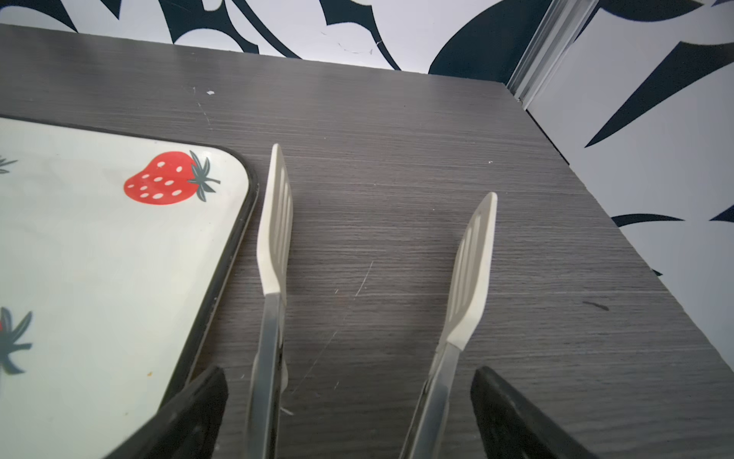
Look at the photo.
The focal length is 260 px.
Say which is more distant from the camera: the spot at pixel 131,49 or the spot at pixel 94,342.
A. the spot at pixel 94,342
B. the spot at pixel 131,49

B.

Say which is more distant from the camera: the spot at pixel 608,159 or the spot at pixel 218,180.
A. the spot at pixel 608,159
B. the spot at pixel 218,180

A.

Say which is more distant from the camera: the spot at pixel 248,127 or the spot at pixel 153,23.
A. the spot at pixel 248,127
B. the spot at pixel 153,23

B.

From this vantage point, how far off is the spot at pixel 315,130?
A. 0.543 m
B. 0.262 m
C. 0.782 m
D. 0.377 m

B.

What's the straight distance from the spot at pixel 218,180 over to the spot at pixel 94,342?
A. 0.066 m
B. 0.037 m
C. 0.116 m

C.

How far does the spot at pixel 153,23 sit from the spot at pixel 131,49?
A. 0.029 m
B. 0.052 m
C. 0.017 m

B.

